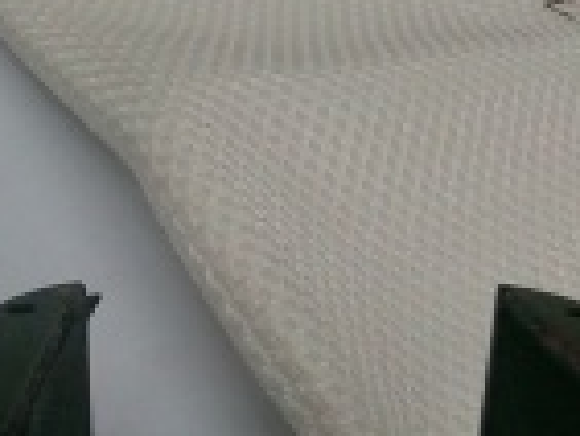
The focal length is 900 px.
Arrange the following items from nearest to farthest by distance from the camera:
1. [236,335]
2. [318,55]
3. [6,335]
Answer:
[6,335], [236,335], [318,55]

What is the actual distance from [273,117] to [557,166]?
65 mm

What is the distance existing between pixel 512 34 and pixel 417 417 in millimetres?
120

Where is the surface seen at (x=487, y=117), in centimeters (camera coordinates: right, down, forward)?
(4.4, -2.2, 21.0)

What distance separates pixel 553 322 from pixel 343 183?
9.8cm

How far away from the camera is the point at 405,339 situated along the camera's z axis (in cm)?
16.7

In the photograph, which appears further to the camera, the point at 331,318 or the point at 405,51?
the point at 405,51

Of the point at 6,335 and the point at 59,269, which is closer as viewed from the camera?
the point at 6,335

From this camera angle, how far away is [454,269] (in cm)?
18.1

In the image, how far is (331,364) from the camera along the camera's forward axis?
0.157 m

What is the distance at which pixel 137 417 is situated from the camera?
0.494 ft

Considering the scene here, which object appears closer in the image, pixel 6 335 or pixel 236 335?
pixel 6 335

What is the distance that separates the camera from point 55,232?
0.574 feet

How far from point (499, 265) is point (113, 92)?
0.288 ft

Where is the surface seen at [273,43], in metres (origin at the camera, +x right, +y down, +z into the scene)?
(-0.005, -0.041, 0.218)

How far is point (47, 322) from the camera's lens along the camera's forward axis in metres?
0.088

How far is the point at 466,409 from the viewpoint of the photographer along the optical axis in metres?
0.158

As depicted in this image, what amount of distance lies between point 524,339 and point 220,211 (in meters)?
0.089

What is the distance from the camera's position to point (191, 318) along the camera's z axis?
0.546 ft

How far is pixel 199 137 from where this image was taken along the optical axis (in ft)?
0.602

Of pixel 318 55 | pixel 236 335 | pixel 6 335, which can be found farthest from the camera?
pixel 318 55

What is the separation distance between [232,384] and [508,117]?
9.6cm

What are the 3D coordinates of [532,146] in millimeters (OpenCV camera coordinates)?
(54, -16, 209)
